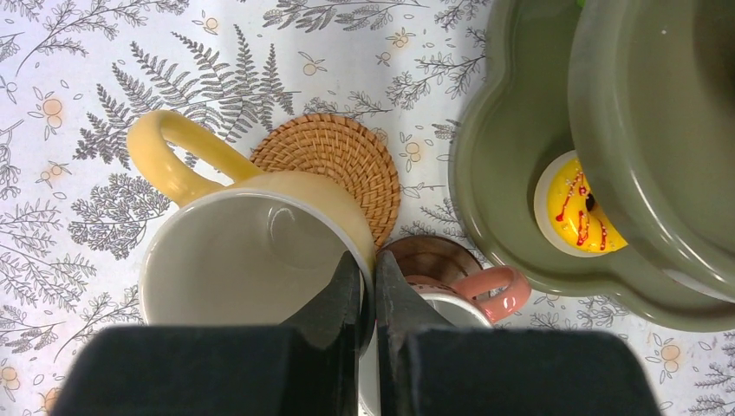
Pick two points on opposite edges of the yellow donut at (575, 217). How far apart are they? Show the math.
Physical span ≈ 5.9 cm
Opposite edges: (547, 171), (594, 255)
Span in pixels = sqrt((594 - 547)^2 + (255 - 171)^2) = 96 px
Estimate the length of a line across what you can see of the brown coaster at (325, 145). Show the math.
Physical span ≈ 9.6 cm
Opposite edges: (280, 125), (398, 205)
Span in pixels = sqrt((398 - 280)^2 + (205 - 125)^2) = 143 px
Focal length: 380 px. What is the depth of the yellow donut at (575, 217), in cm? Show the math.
Distance = focal length * physical span / span in pixels = 380 * 5.9 / 96 = 23.4 cm
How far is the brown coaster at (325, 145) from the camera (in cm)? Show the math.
Distance = focal length * physical span / span in pixels = 380 * 9.6 / 143 = 25.5 cm
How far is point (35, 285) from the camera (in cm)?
26.4
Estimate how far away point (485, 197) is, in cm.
24.5
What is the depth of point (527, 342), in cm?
3.3
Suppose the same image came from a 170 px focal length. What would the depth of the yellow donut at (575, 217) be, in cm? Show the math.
Distance = focal length * physical span / span in pixels = 170 * 5.9 / 96 = 10.4 cm
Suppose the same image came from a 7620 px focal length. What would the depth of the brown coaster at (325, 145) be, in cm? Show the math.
Distance = focal length * physical span / span in pixels = 7620 * 9.6 / 143 = 511.6 cm
